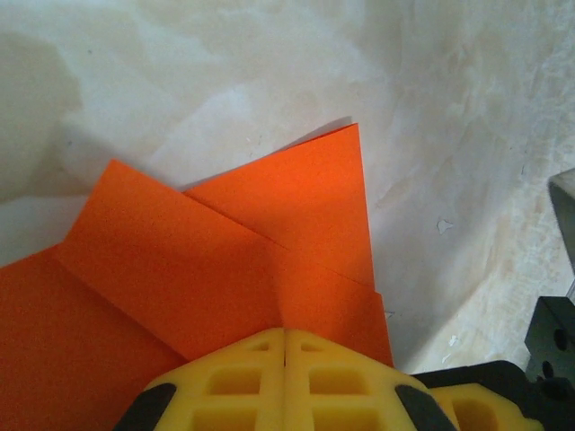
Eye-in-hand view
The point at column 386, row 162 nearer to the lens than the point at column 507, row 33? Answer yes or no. yes
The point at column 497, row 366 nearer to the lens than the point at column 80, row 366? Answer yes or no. no
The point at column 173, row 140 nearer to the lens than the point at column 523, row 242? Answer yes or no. yes
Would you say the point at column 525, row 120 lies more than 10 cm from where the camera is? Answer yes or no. yes
